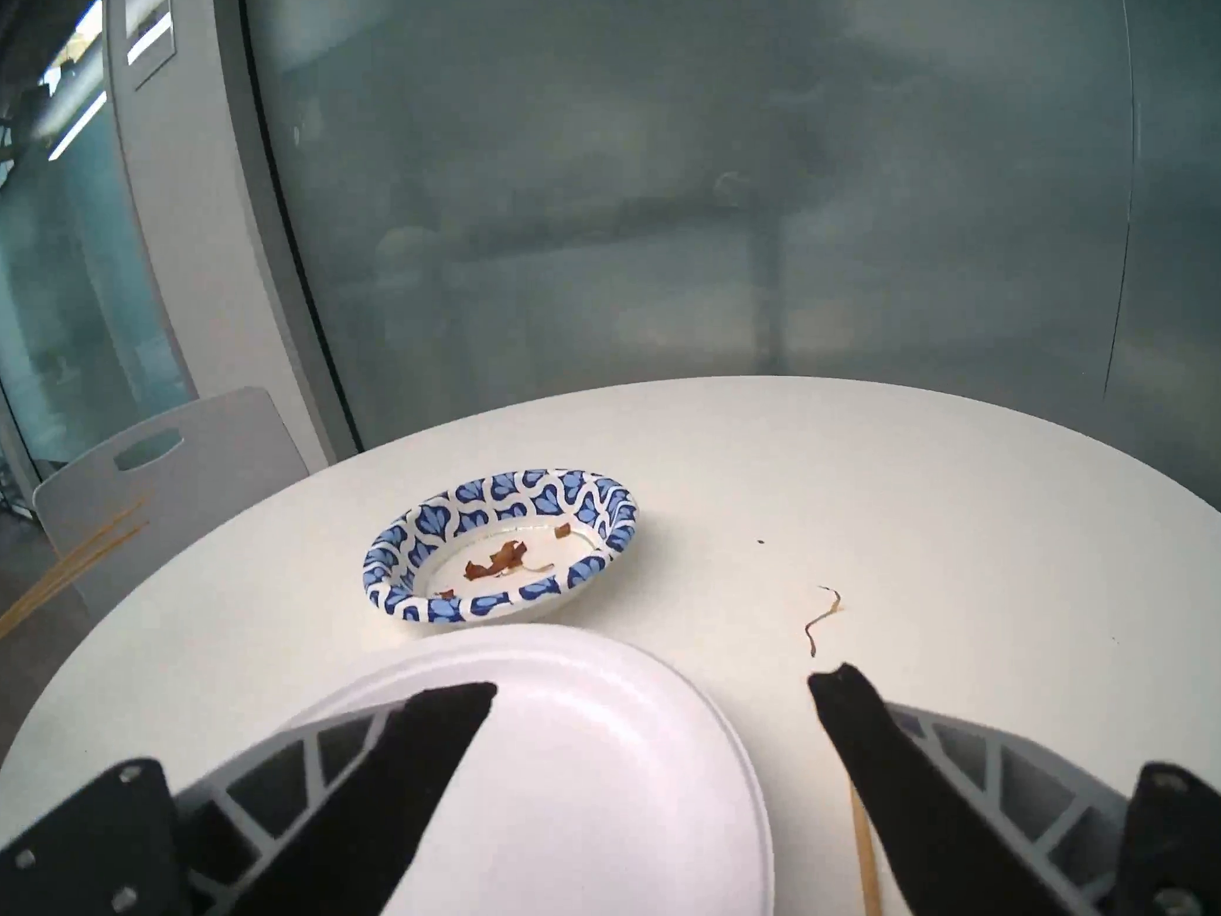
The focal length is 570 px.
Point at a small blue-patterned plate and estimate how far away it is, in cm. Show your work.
Location: (419, 563)
Edge pixels: (364, 563), (635, 527)
Apparent size = √((635 - 364)² + (563 - 527)²) = 273 px
Actual size ≈ 17.5 cm
Distance from the camera = focal length · actual size / apparent size = 570 · 17.5 / 273 = 36.5 cm
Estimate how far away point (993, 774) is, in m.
0.074
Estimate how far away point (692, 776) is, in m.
0.209
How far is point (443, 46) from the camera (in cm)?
73.3
